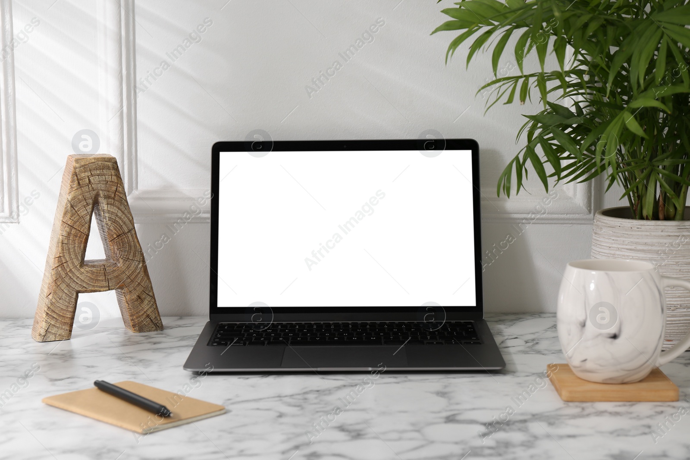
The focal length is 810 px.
**Question:** Roughly how long would you say the wooden coaster located at (611, 390) is? In inches, please. Round it. Use a full sentence.
**Answer:** Based on the photo, the length of the wooden coaster located at (611, 390) is estimated at 4 inches.

**Question:** What is the longest dimension of the laptop keyboard located at (345, 334)? In inches, please. Round it. Use a full sentence.
**Answer:** The maximum extent of the laptop keyboard located at (345, 334) is roughly 11 inches.

**Question:** What does the laptop located at (343, 257) measure across? In inches, please. Round it. Tell me briefly.
**Answer:** The laptop located at (343, 257) measures 12 inches across.

**Question:** longest dimension the wooden letter a located at (71, 251)
In inches, please. Round it. Use a full sentence.
**Answer:** The overall length of the wooden letter a located at (71, 251) works out to 8 inches.

